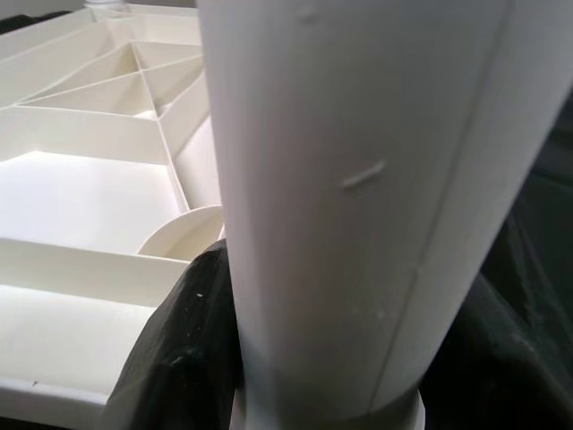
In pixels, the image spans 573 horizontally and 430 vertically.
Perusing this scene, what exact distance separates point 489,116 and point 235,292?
0.147 feet

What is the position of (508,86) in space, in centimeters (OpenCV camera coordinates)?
(2.8, -1.5, 4.5)

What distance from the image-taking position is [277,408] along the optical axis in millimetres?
62

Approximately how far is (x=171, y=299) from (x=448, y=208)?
0.048 m

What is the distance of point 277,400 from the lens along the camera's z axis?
0.062 meters

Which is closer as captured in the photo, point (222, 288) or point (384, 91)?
point (384, 91)

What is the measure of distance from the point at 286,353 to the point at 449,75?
0.147 ft

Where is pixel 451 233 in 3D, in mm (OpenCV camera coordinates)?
(25, 3, 55)

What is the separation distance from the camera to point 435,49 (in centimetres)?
4.1

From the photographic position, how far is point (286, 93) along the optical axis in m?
0.047

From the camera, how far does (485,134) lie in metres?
0.047

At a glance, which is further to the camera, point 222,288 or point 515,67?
point 222,288

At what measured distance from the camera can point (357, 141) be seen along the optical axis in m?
0.047

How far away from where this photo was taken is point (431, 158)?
0.048 meters

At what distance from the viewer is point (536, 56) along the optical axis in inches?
1.69

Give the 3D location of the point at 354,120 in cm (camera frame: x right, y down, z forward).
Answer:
(0.9, -1.2, 4.6)

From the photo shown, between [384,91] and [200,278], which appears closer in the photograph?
[384,91]

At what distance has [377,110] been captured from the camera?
0.045 m

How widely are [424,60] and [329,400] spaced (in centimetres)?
5.2

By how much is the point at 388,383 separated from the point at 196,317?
0.106 ft
